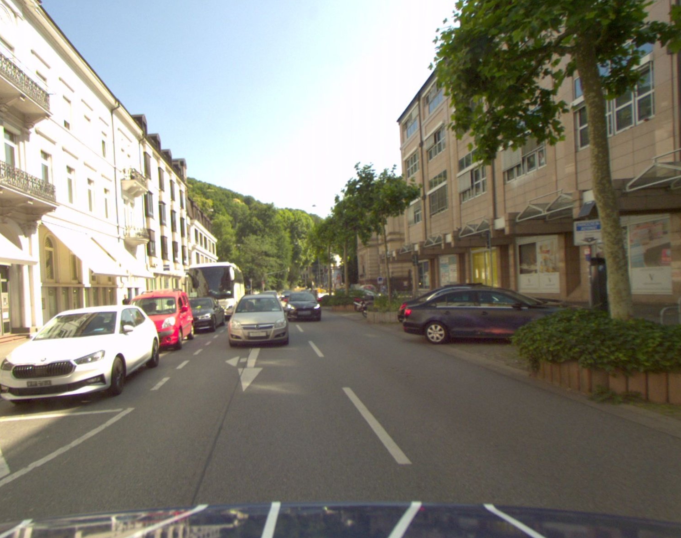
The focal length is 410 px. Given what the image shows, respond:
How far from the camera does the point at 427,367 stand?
8962 mm

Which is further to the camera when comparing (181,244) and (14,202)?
(181,244)

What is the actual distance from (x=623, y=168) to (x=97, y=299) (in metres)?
25.7

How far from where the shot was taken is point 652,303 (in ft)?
53.9

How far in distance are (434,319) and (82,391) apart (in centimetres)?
865

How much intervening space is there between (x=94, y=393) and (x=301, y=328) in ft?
40.8

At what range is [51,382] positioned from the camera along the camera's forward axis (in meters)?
5.33

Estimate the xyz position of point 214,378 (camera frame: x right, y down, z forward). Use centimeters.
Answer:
(-253, 216, 780)

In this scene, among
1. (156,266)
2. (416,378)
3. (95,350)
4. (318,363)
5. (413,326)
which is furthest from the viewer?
(156,266)

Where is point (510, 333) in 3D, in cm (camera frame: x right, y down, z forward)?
(394, 156, 1059)

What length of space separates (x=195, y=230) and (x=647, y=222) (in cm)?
4757

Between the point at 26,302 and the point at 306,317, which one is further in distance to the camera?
the point at 306,317

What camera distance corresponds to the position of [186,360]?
33.0 feet

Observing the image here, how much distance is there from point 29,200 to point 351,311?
63.0 ft

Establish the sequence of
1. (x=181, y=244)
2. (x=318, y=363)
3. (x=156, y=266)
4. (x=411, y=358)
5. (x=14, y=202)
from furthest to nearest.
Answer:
(x=181, y=244) > (x=156, y=266) > (x=14, y=202) > (x=411, y=358) > (x=318, y=363)

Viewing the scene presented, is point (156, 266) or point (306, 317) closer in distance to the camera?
point (306, 317)

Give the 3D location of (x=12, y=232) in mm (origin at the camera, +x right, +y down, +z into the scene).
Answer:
(-13010, -1471, 14759)

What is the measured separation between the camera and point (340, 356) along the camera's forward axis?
10302 millimetres

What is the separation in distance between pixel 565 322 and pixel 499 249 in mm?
18785

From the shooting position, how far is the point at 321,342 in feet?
42.9

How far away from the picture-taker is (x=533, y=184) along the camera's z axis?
73.0ft

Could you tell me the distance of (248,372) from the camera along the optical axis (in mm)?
8223

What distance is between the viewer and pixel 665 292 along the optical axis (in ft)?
53.2
